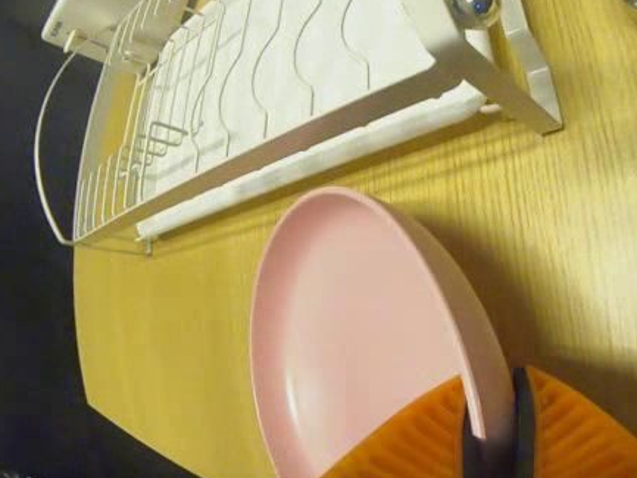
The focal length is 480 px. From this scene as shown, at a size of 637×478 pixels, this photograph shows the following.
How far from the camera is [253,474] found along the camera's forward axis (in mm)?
297

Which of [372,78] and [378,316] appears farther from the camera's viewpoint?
[372,78]

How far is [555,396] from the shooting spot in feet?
0.36

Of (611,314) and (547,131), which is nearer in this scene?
(611,314)

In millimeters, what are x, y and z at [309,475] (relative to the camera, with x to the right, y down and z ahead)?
(-17, 141, 229)

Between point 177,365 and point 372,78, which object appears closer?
point 372,78

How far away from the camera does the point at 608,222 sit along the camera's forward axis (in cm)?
15.2

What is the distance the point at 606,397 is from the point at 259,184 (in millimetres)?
228

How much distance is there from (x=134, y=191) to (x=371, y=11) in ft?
1.05

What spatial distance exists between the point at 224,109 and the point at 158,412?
31.3 cm

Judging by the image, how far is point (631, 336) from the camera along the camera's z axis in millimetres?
139

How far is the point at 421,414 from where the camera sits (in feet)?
0.38

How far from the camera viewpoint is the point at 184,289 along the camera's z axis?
0.38 metres

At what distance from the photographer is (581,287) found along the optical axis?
6.15 inches

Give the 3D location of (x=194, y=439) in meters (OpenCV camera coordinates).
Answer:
(-0.117, 0.184, 0.359)

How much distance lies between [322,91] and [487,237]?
0.507ft

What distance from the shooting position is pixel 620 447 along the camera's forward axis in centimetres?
8.1

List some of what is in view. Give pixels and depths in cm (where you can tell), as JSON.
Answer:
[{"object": "smooth pink plate", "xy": [362, 328], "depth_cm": 21.0}, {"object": "white wire dish rack", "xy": [296, 50]}]
